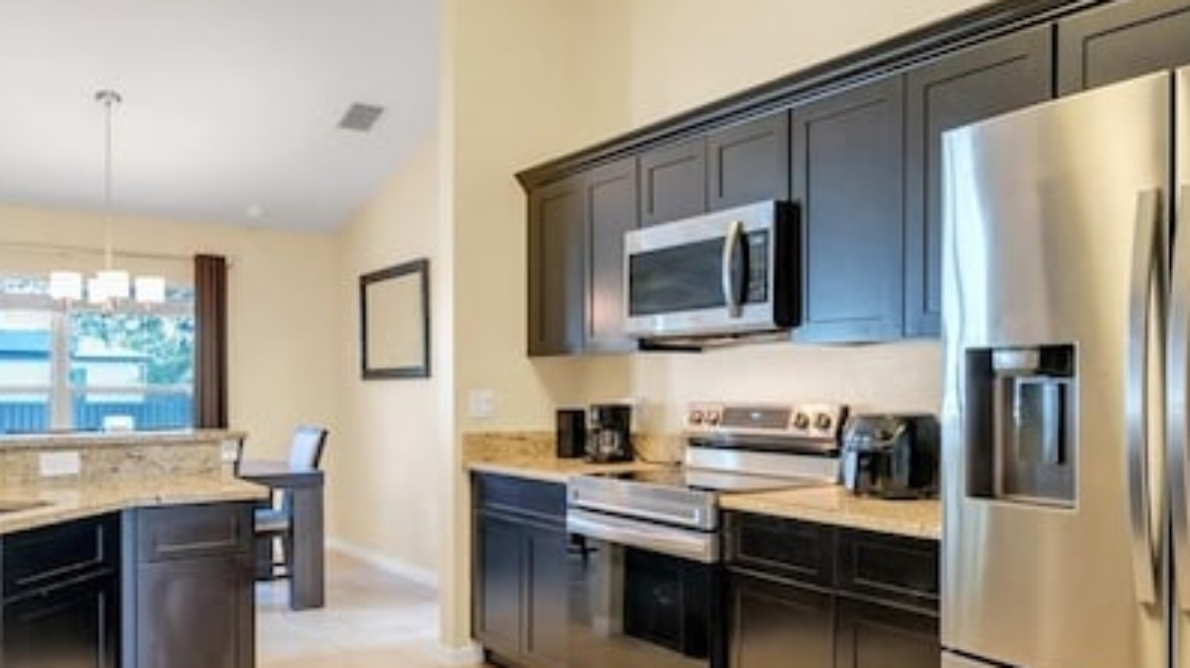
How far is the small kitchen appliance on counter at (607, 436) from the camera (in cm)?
420.7
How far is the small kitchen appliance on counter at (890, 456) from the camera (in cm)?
276.0
